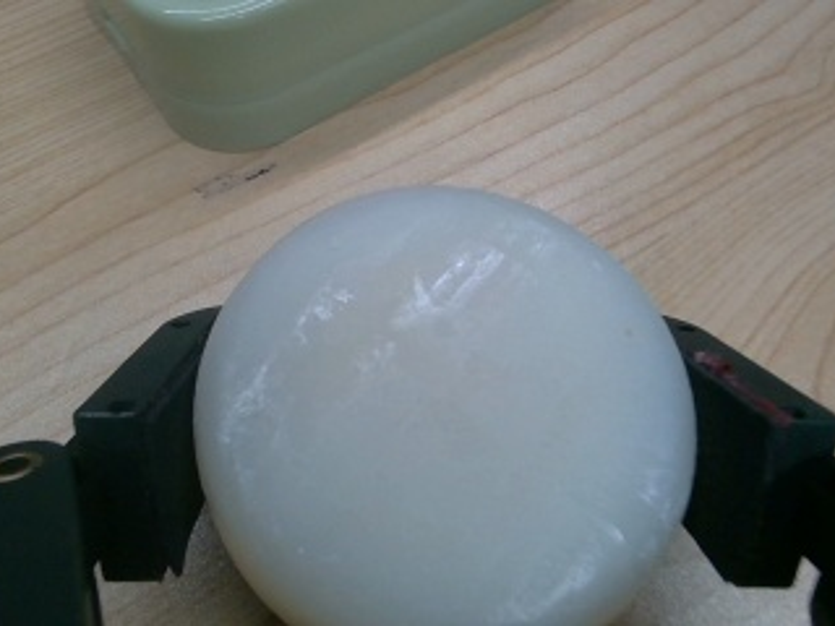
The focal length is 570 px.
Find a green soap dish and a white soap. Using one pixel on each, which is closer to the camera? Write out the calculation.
Green soap dish: at (251, 66), depth ≈ 11.8 cm
White soap: at (447, 410), depth ≈ 5.9 cm
Comparison: 5.9 < 11.8
Answer: white soap
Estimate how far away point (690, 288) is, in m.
0.117
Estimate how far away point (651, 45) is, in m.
0.148
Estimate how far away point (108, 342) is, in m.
0.112
